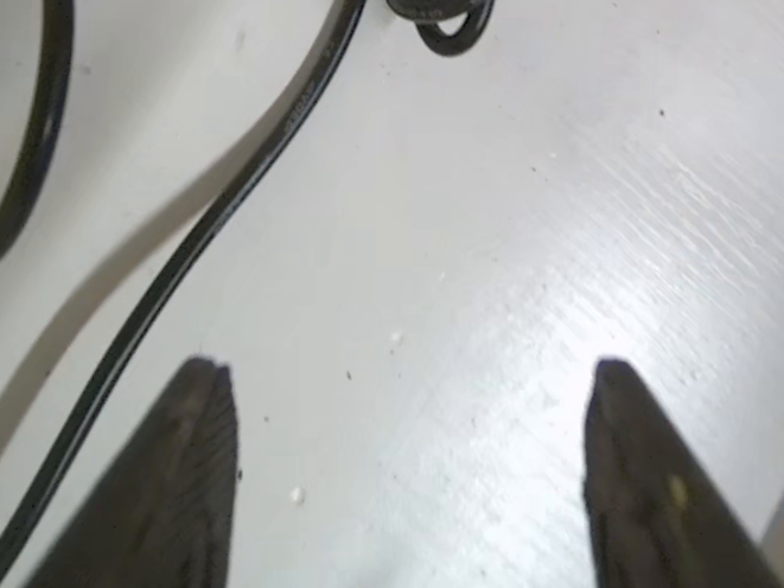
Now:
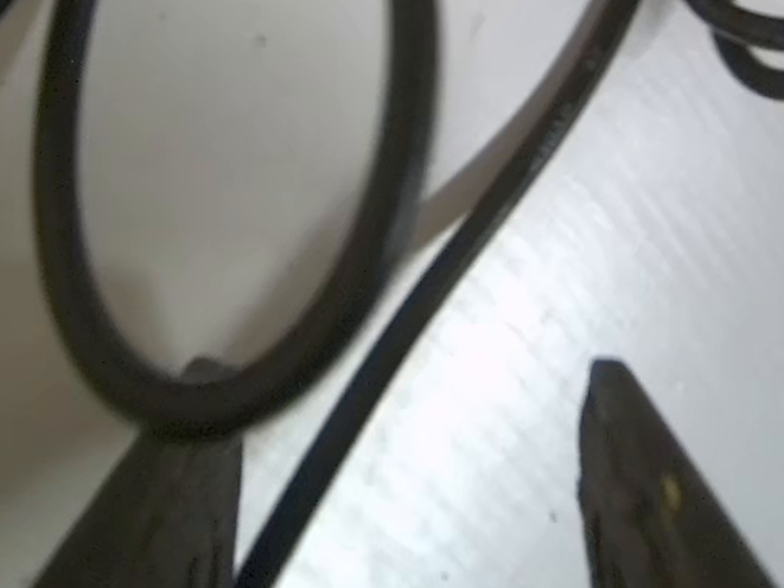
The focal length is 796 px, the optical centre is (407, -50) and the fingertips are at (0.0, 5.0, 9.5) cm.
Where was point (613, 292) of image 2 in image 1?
[380, 212]
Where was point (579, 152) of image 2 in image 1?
[334, 116]
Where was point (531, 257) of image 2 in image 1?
[307, 193]
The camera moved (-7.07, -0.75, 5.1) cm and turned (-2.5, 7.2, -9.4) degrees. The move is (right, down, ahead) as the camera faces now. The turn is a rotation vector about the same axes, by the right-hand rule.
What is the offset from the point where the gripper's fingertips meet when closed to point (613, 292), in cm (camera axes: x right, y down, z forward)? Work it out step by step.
In image 1: (380, 212)
Lens distortion: small
Without the rotation = (380, 212) rotated by (2.5, -7.2, 9.4) degrees = (240, 162)
Shift in x = 240 - 613 = -373 px
Pixels from centre = 240 - 407 = -167 px
Depth = (focal length * move right - pixels from centre * move ahead) / shift = (796 * (-7.07) - (-167) * 5.1) / (-373) = (-5627.72 - (-851.7)) / (-373) = -4776.02 / (-373) = 12.8 cm
Right of the camera: about 3.3 cm
Down from the camera: about 5.2 cm
Offset = (right, down, depth) - fingertips = (3.3, 5.2, 12.8) - (0.0, 5.0, 9.5) = (3.3, 0.2, 3.3) cm
Between the fingers? no
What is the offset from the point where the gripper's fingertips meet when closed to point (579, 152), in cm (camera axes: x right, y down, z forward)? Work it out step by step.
In image 1: (334, 116)
Lens distortion: small
Without the rotation = (334, 116) rotated by (2.5, -7.2, 9.4) degrees = (209, 61)
Shift in x = 209 - 579 = -370 px
Pixels from centre = 209 - 407 = -198 px
Depth = (focal length * move right - pixels from centre * move ahead) / shift = (796 * (-7.07) - (-198) * 5.1) / (-370) = (-5627.72 - (-1009.8)) / (-370) = -4617.92 / (-370) = 12.5 cm
Right of the camera: about 2.7 cm
Down from the camera: about 3.0 cm
Offset = (right, down, depth) - fingertips = (2.7, 3.0, 12.5) - (0.0, 5.0, 9.5) = (2.7, -2.0, 3.0) cm
Between the fingers? no
